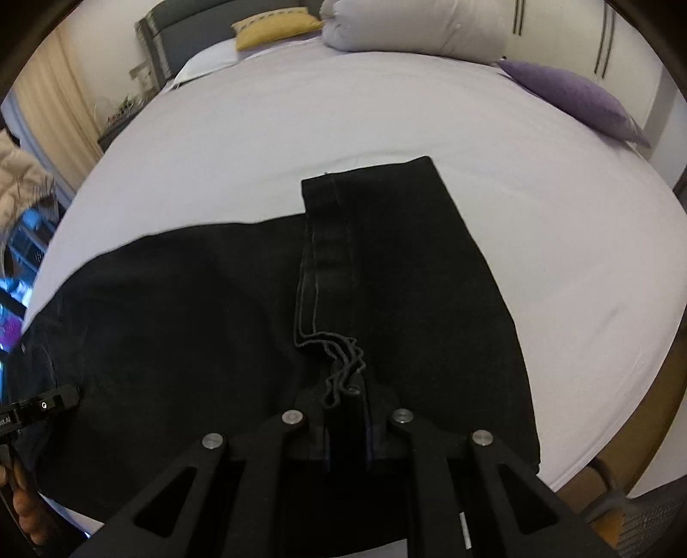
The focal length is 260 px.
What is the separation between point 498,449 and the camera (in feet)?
0.196

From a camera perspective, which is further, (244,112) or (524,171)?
(244,112)

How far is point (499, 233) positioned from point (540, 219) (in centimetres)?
6.4

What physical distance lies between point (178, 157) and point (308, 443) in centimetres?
43.6

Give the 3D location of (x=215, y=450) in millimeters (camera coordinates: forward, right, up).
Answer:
(61, -37, -46)

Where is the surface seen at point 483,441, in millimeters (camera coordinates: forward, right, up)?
(64, 44, -45)

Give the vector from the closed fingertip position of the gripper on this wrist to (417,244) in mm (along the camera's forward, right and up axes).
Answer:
(49, 52, 72)

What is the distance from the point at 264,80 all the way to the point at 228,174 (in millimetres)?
437

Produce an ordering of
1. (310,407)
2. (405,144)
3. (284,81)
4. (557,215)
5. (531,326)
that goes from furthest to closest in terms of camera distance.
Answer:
(284,81) > (405,144) > (557,215) > (531,326) > (310,407)

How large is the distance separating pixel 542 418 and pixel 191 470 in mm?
192

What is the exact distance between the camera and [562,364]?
0.445 ft

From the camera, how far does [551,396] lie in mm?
128

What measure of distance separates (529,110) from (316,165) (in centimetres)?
45.4

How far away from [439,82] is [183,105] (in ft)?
2.140

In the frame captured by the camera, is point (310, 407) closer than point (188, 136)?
Yes

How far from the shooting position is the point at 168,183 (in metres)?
0.280

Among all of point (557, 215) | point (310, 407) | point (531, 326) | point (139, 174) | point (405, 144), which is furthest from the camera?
point (139, 174)

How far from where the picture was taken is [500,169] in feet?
0.747

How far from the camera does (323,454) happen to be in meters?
0.072

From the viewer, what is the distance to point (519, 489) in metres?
0.044

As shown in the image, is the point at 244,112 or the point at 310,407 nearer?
the point at 310,407

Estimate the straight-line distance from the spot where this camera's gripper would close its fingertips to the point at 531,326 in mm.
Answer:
137

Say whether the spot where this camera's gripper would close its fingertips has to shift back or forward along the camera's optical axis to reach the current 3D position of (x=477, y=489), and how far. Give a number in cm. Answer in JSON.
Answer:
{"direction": "back", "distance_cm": 7.9}

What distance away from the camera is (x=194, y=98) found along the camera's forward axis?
0.502 metres

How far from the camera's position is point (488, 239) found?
0.186 metres

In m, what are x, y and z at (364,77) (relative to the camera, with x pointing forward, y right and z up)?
(0.389, 0.045, 0.433)

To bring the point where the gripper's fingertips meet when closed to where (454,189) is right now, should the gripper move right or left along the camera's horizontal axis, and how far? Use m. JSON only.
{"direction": "right", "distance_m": 0.103}
